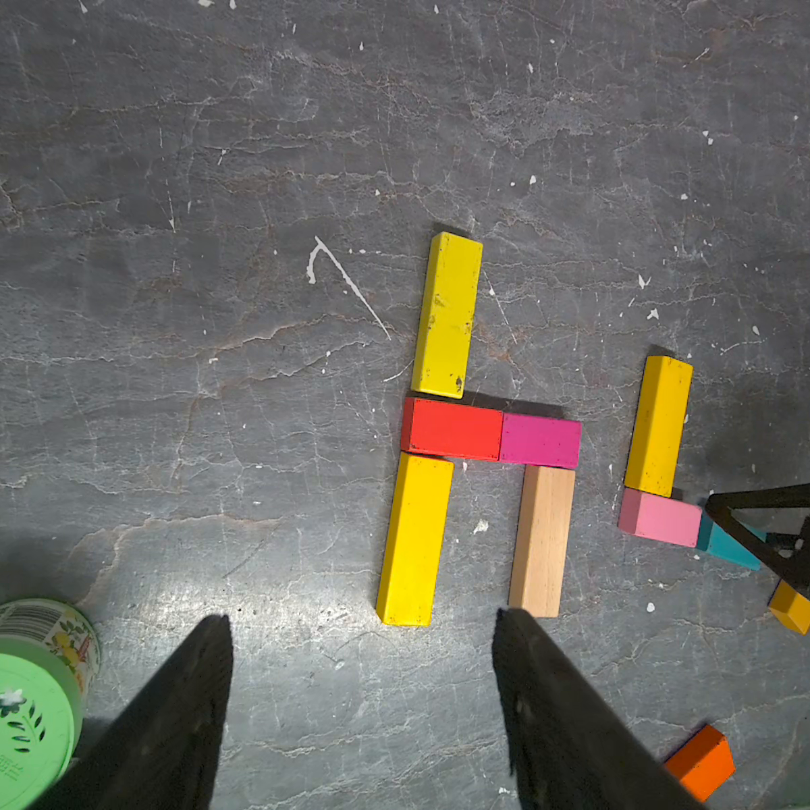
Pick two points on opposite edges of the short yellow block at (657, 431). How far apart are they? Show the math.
True span: about 9.0 cm
Opposite edges: (647, 492), (671, 357)
Span in the image = sqrt((671 - 647)^2 + (492 - 357)^2) = 137 px
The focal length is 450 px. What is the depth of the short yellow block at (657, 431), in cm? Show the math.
Distance from the camera = focal length * true span / span in the image = 450 * 9.0 / 137 = 29.6 cm
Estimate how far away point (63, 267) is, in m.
0.22
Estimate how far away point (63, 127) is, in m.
0.22
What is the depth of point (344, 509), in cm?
26.1
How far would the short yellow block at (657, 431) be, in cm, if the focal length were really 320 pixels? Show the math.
Distance from the camera = focal length * true span / span in the image = 320 * 9.0 / 137 = 21.0 cm
